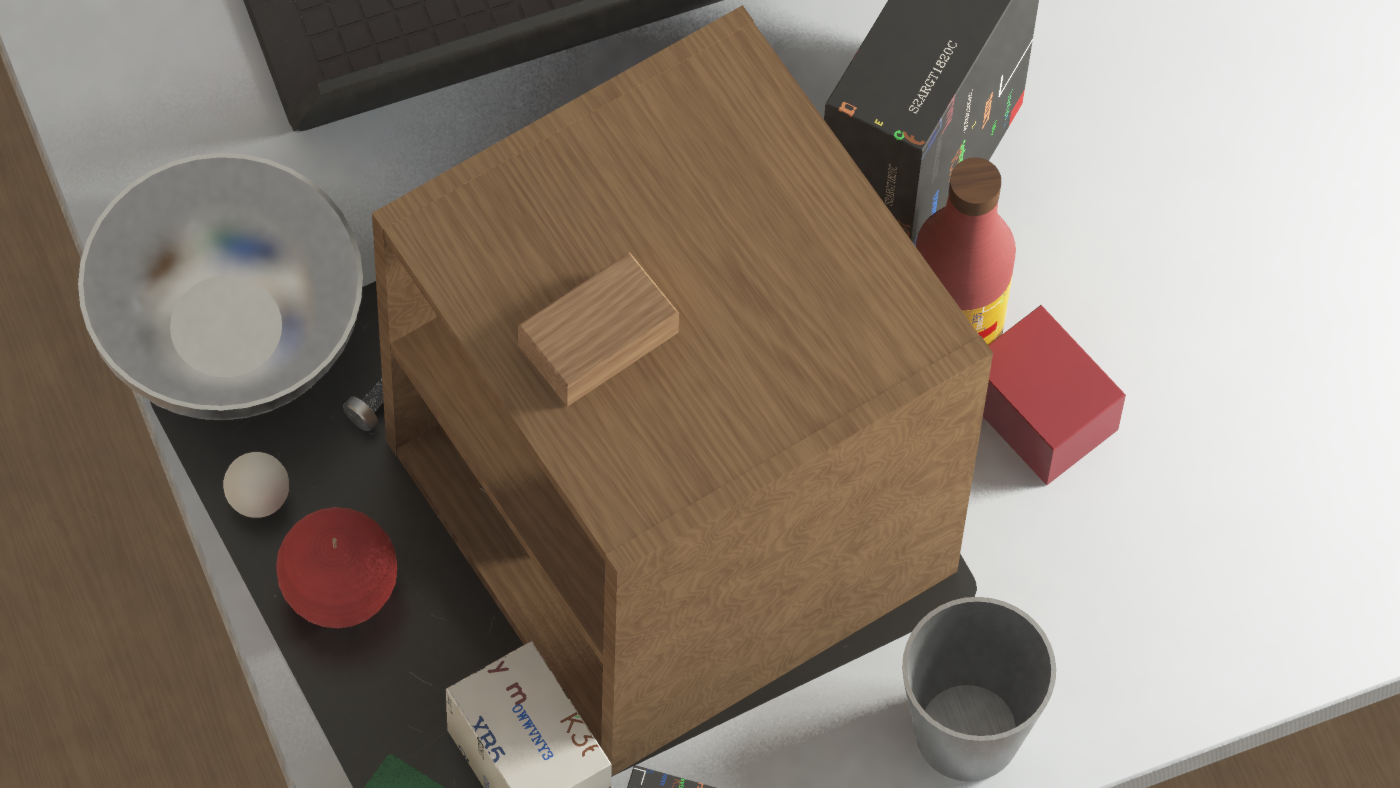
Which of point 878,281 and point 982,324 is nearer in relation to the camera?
point 878,281

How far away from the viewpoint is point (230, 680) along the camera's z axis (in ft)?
14.231

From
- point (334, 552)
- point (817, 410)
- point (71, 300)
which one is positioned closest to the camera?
point (817, 410)

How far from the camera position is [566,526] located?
345.6cm

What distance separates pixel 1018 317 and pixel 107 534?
94.1 centimetres

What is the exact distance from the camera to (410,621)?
3610 millimetres

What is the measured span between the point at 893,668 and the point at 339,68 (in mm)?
524

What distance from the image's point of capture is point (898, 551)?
353.2 centimetres

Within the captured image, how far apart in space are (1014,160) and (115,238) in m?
0.564

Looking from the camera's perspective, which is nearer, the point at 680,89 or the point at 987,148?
the point at 680,89

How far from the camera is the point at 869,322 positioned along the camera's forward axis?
3342 mm

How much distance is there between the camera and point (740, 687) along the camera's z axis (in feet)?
11.723

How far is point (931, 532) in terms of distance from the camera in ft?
11.610

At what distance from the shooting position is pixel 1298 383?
12.099ft

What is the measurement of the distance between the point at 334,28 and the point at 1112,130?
1.620 feet

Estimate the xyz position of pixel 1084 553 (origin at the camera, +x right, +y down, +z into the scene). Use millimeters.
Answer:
(234, 97, 3638)

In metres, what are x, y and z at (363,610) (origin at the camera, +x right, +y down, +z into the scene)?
(-0.201, 0.129, 3.567)
